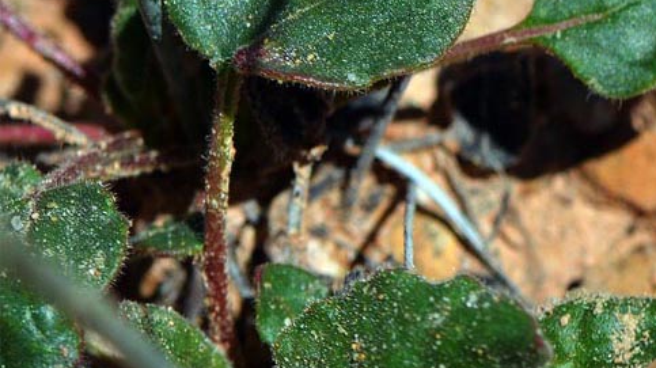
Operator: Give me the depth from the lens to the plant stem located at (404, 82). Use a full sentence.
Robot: As far as I can tell, the plant stem located at (404, 82) is 4.5 inches from the camera.
